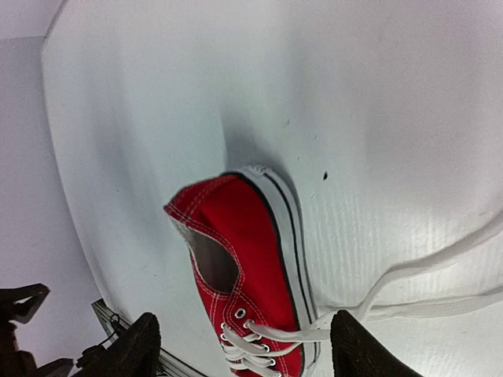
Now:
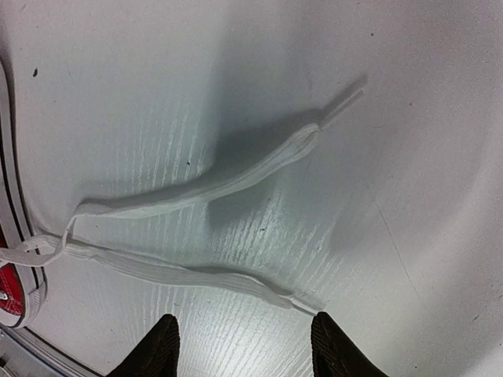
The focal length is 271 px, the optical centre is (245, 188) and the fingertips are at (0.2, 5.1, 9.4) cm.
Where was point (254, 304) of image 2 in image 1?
out of view
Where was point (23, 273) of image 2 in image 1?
[308, 350]
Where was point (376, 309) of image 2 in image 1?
out of view
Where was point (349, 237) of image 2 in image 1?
out of view
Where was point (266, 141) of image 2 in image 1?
out of view
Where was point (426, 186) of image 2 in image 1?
out of view
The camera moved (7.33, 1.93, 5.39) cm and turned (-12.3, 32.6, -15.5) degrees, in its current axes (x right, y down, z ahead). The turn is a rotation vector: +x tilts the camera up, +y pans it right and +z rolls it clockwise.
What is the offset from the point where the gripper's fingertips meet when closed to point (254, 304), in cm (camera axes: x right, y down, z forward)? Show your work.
Match in image 1: out of view, so can't triangulate
Estimated depth ~ 13.7 cm
Right of the camera ~ 0.5 cm
Down from the camera ~ 6.2 cm
From the fingertips = (right, down, depth) - fingertips = (0.5, 6.2, 13.7) - (0.2, 5.1, 9.4) = (0.3, 1.1, 4.3) cm
Is that point where the fingertips would close? no
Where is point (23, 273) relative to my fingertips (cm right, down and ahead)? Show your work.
Match in image 1: (308, 350)
Lens distortion: too large to triangulate
Estimated depth ~ 14.7 cm
Right of the camera ~ -16.5 cm
Down from the camera ~ 6.3 cm
From the fingertips = (right, down, depth) - fingertips = (-16.5, 6.3, 14.7) - (0.2, 5.1, 9.4) = (-16.7, 1.2, 5.3) cm
Is that point where the fingertips would close? no
